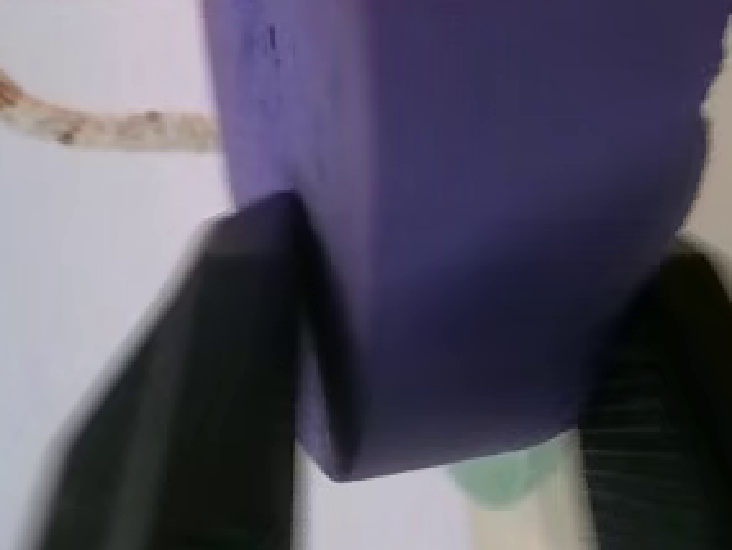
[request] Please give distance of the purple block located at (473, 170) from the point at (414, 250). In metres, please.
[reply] 0.007
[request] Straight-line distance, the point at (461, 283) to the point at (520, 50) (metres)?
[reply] 0.018
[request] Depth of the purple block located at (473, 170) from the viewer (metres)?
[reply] 0.067
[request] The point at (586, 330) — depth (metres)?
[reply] 0.079
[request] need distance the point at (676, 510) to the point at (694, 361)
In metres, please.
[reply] 0.010
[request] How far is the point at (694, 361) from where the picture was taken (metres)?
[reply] 0.073
